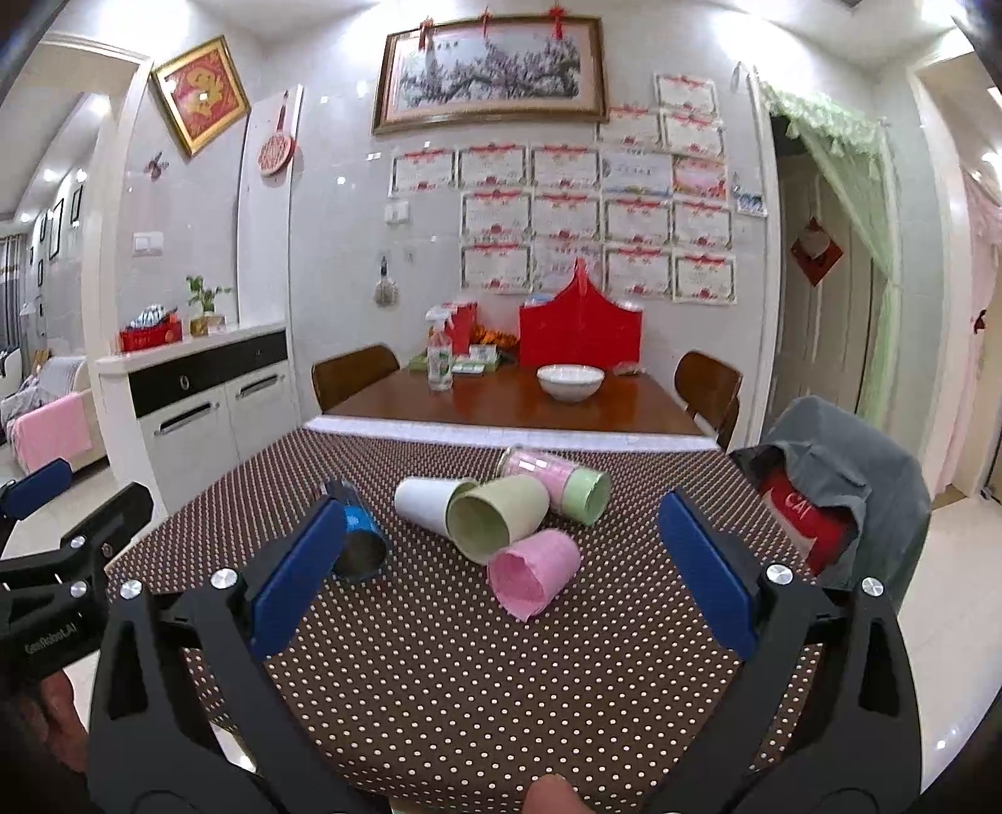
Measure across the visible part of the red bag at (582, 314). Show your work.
Real size ≈ 40.9 cm
Opposite edges: (519, 313), (641, 316)
Size in pixels = √((641 − 519)² + (316 − 313)²) = 122 px
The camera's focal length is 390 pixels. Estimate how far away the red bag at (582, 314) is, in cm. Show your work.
Distance from the camera = focal length × real size / size in pixels = 390 × 40.9 / 122 = 130.7 cm
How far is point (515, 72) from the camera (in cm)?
118.6
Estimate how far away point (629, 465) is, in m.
0.587
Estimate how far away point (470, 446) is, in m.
0.666
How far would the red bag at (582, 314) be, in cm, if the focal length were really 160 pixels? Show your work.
Distance from the camera = focal length × real size / size in pixels = 160 × 40.9 / 122 = 53.6 cm
